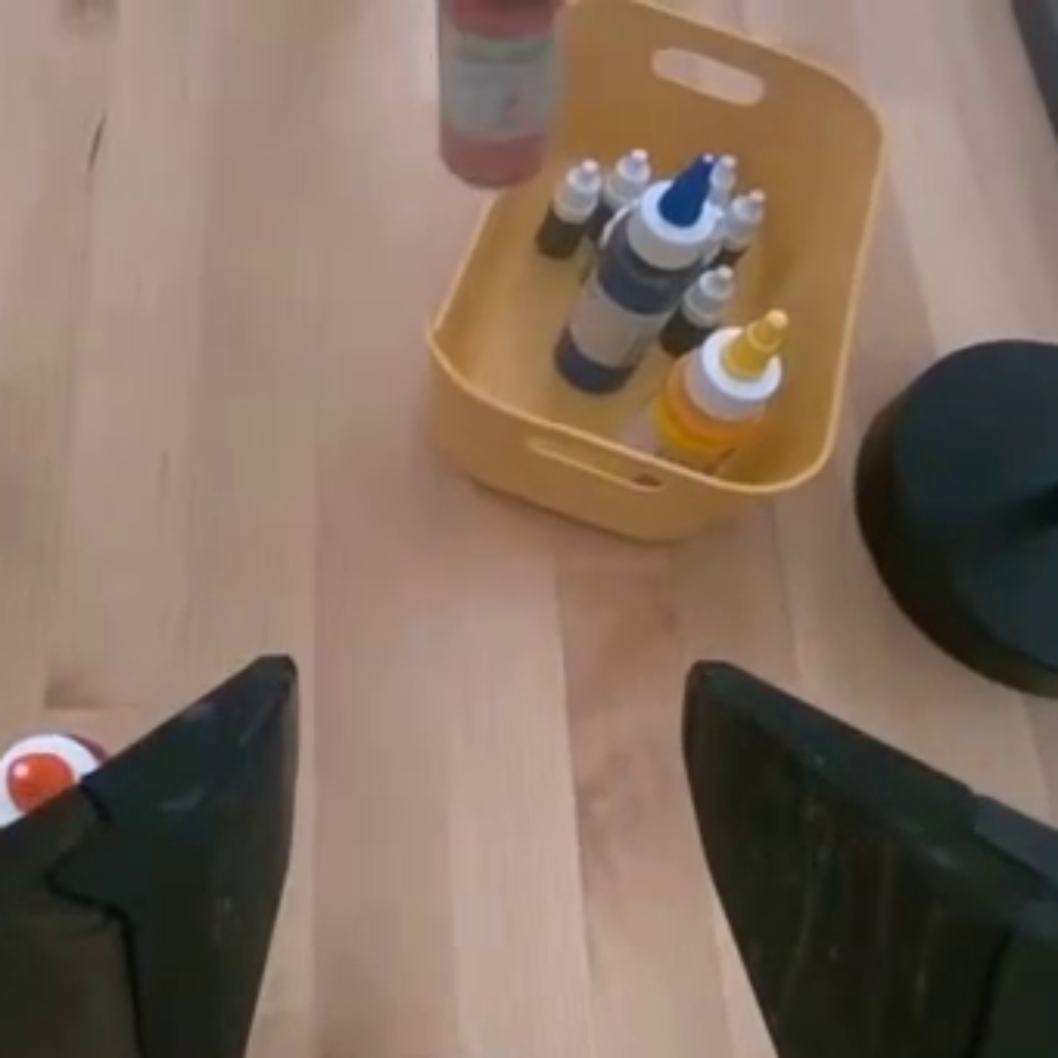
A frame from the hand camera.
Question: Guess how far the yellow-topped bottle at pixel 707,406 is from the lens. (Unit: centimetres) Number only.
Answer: 33

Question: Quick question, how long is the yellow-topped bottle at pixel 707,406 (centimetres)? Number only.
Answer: 6

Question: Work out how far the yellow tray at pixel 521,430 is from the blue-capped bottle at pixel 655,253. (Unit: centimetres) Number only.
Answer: 8

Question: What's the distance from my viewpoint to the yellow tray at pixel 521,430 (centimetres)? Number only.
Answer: 34

